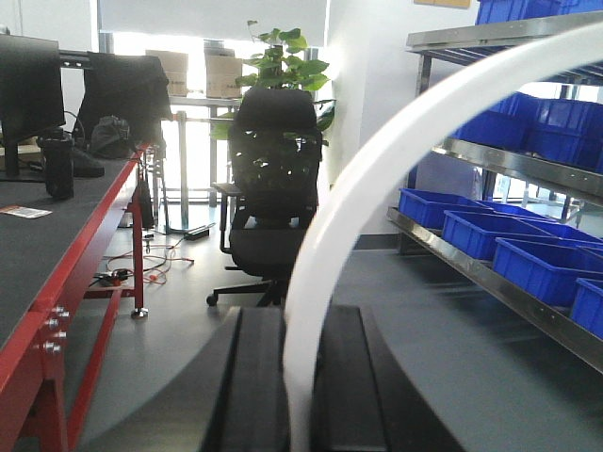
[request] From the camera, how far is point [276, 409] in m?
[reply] 0.08
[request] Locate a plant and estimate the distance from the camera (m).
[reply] [278, 66], 3.16m
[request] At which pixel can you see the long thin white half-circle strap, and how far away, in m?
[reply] [377, 169], 0.08m
